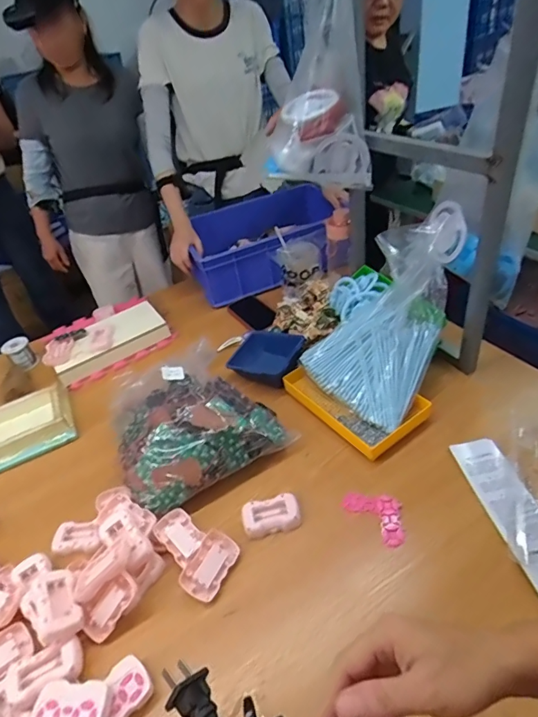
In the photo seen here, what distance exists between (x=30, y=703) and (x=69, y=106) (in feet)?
4.60

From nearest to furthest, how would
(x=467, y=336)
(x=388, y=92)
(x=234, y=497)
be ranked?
(x=234, y=497)
(x=467, y=336)
(x=388, y=92)

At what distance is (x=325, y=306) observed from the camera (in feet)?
3.13

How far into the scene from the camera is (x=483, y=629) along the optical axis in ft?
1.76

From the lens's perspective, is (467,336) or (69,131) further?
(69,131)

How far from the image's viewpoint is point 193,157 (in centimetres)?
119.8

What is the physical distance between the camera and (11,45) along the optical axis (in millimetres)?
2054

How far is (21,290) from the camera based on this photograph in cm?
215.3

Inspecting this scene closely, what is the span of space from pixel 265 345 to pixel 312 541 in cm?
43.8

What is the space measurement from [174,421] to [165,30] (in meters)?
0.90

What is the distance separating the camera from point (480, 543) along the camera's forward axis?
611mm

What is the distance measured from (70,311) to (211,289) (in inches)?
47.19

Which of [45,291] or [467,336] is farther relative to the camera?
[45,291]

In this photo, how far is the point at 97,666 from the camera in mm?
560

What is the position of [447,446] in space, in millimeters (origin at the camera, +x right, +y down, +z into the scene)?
(302, 149, 752)

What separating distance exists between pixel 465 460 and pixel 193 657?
49.3cm

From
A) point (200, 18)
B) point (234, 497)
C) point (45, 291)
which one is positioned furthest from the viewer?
point (45, 291)

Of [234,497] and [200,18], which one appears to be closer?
[234,497]

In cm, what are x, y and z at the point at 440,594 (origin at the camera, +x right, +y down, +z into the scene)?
(22.4, 31.0, 58.2)

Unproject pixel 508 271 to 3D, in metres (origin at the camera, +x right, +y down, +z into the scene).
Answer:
(0.376, -0.137, 0.697)

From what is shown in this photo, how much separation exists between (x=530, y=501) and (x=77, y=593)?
64.4 centimetres

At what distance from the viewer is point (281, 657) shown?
53.8 cm

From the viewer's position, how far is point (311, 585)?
2.009ft
